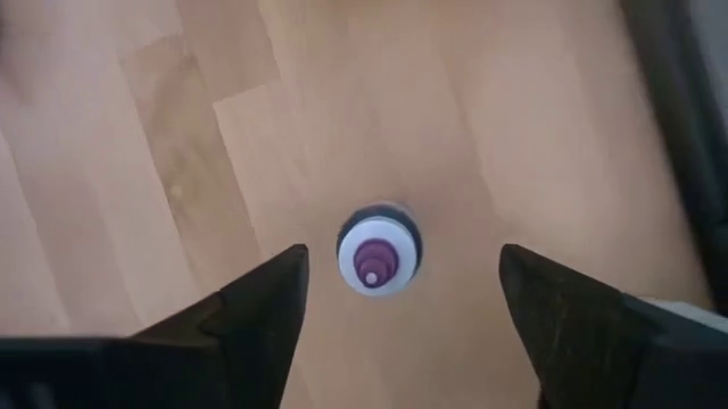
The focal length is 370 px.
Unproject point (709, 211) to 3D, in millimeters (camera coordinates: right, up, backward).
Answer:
(189, -5, -198)

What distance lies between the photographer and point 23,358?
0.036 meters

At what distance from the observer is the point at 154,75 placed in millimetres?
230

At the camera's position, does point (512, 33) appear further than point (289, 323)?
Yes

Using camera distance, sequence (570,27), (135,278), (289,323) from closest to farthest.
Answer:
(289,323), (570,27), (135,278)

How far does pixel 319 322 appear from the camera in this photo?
22.6 centimetres

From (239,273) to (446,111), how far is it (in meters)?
0.159

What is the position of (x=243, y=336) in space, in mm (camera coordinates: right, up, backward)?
(-22, -25, -70)

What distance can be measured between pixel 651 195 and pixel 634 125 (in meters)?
0.041

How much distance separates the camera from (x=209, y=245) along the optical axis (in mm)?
230

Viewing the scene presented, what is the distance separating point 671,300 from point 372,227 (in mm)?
200

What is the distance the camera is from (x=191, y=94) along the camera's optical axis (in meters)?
0.228

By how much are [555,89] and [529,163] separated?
4.5 cm

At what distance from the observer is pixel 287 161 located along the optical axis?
8.84 inches

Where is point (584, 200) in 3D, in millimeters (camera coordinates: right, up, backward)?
(128, 1, -212)

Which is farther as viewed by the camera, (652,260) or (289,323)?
(652,260)

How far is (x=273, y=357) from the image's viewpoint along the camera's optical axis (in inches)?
3.38

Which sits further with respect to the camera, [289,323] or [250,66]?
[250,66]

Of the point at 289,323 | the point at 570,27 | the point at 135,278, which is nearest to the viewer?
the point at 289,323

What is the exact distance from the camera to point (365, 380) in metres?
0.225

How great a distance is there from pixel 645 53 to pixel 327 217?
7.87 inches

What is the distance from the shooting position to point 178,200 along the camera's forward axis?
0.231 m

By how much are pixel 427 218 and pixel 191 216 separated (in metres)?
0.145
